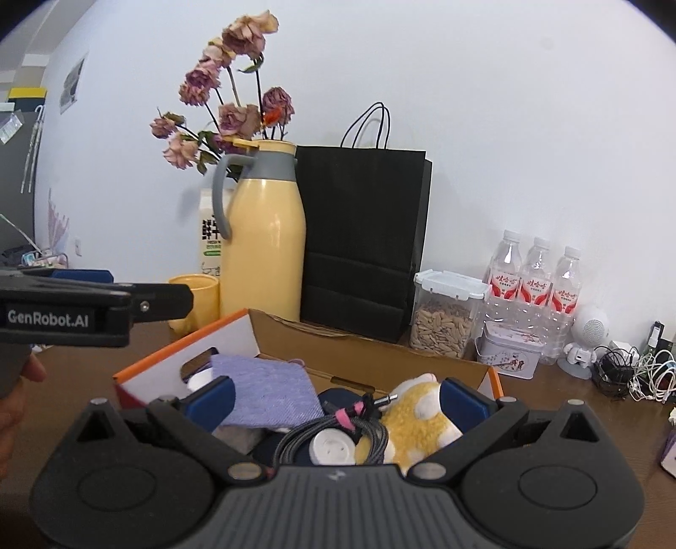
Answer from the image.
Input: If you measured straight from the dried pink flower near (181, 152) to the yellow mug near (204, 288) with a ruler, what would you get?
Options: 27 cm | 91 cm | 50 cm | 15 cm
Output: 27 cm
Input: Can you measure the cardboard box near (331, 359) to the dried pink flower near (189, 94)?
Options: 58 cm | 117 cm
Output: 58 cm
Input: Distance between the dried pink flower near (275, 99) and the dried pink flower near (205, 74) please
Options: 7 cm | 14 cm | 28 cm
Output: 14 cm
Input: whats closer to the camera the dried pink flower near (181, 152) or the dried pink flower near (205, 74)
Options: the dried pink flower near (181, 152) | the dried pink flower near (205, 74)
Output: the dried pink flower near (205, 74)
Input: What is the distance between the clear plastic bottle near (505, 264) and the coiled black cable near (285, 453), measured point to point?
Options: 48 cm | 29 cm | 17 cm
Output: 48 cm
